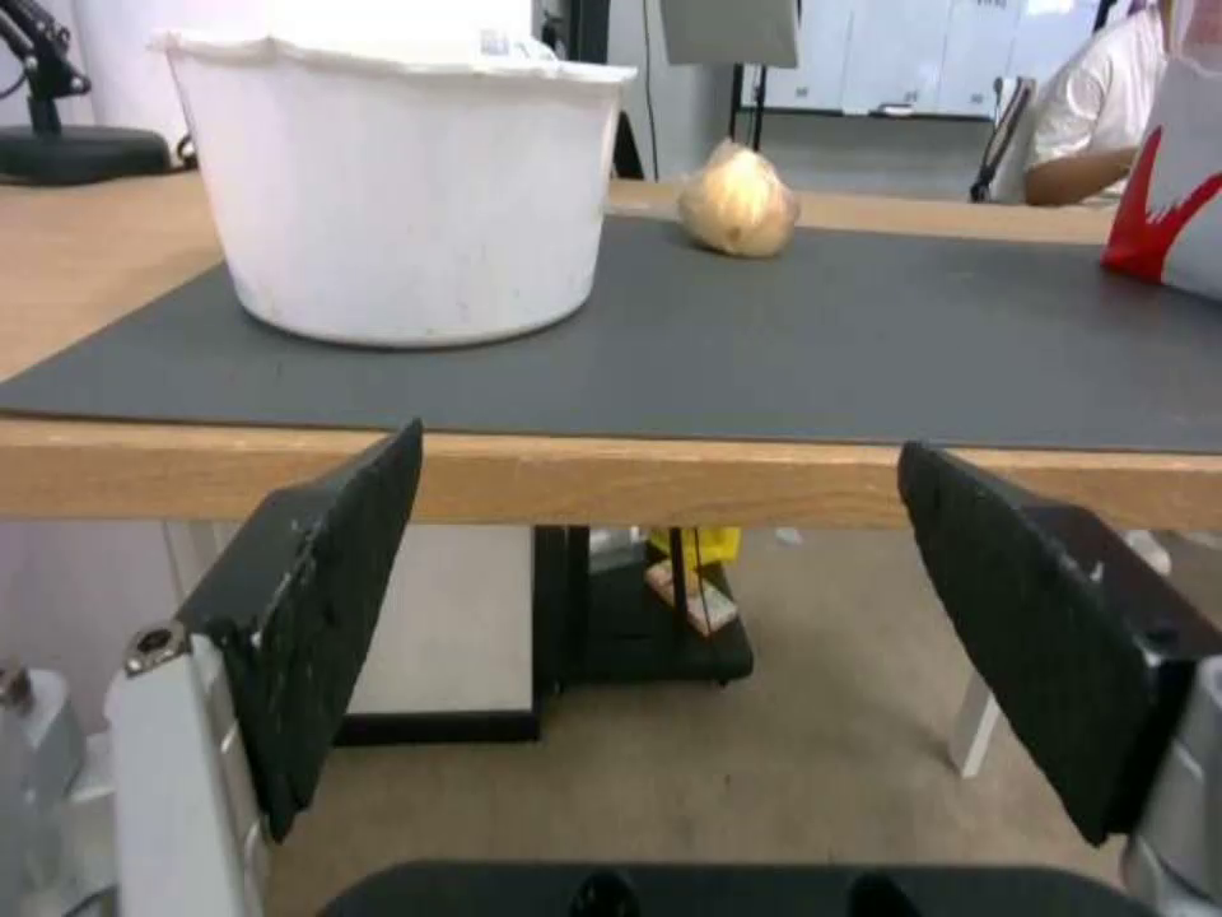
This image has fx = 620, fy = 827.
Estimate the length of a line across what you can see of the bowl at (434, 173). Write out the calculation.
True span ≈ 19.1 cm
Opposite edges: (201, 173), (610, 173)
Span in the image = 610 - 201 = 409 px
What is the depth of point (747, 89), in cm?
279.4
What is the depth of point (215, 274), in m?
0.375
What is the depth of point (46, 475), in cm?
23.6
